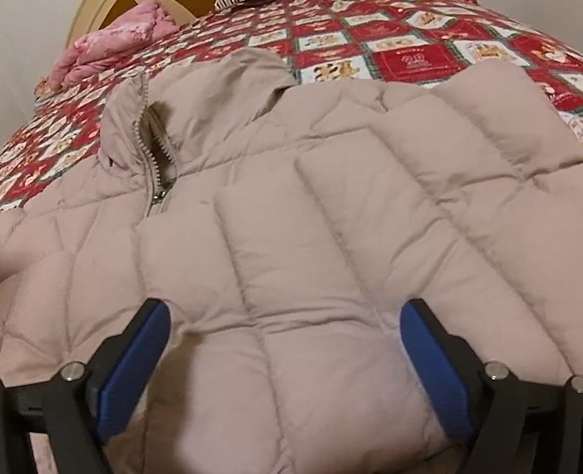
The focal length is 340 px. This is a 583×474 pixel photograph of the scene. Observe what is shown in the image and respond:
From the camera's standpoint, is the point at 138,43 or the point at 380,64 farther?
the point at 138,43

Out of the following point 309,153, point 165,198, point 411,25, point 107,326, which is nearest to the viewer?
point 107,326

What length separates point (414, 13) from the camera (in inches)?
16.88

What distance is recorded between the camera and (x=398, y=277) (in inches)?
4.44

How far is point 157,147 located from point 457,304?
0.724 ft

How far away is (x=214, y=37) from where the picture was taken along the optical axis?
0.682 meters

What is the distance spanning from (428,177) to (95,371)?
13.8cm

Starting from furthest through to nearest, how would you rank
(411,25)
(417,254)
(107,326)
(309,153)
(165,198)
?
(411,25) > (165,198) > (309,153) > (107,326) > (417,254)

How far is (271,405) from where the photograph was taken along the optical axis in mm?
98

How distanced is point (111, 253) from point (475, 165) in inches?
7.56

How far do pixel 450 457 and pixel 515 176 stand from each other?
0.114 m

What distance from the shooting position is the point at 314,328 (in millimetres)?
113

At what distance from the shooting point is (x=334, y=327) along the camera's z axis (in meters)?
0.112

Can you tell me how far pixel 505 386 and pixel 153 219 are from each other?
187 millimetres

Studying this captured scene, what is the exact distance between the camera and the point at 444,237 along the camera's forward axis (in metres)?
0.113

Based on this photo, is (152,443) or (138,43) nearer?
(152,443)

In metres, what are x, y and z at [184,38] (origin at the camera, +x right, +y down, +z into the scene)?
(-0.320, -0.589, 0.834)

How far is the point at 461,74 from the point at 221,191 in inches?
5.99

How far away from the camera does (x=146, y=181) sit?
222mm

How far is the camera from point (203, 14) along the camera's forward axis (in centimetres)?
123.4

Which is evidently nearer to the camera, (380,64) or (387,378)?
(387,378)

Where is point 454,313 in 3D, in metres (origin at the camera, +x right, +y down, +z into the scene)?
(0.052, 0.025, 0.095)

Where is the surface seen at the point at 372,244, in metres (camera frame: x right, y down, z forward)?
(0.031, 0.003, 0.124)
